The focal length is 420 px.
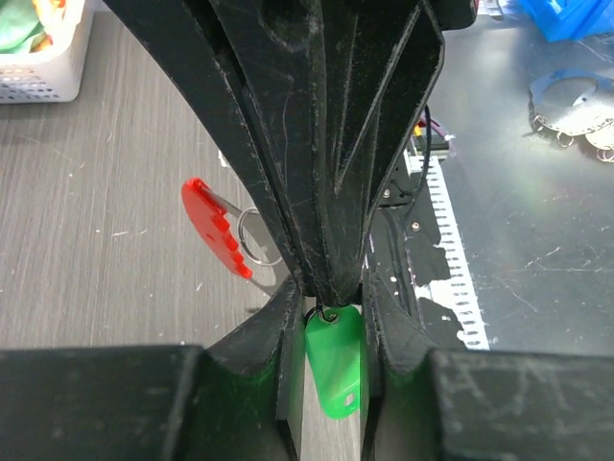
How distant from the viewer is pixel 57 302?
0.448 m

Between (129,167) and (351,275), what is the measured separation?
1.559 ft

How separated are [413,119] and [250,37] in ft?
0.192

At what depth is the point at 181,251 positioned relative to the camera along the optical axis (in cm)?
47.6

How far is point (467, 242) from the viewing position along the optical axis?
48.5 centimetres

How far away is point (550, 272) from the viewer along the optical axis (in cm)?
46.9

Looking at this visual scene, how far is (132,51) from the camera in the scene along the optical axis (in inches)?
24.06

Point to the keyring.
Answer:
(214, 227)

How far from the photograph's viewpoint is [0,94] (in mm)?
531

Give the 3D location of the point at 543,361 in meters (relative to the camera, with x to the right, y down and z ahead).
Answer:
(0.019, 0.011, 0.032)

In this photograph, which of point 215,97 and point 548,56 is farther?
point 548,56

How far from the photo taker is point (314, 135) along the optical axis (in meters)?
0.081

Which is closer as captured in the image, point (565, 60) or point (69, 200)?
point (69, 200)

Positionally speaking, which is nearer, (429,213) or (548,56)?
(429,213)

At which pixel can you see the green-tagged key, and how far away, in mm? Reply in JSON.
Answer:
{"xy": [335, 363], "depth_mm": 134}

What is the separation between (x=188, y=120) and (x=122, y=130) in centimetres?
8.3

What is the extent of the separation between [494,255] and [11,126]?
2.034ft

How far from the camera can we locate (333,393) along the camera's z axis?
0.141 meters

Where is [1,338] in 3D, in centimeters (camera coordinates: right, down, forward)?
(-30.3, 10.8, 43.1)
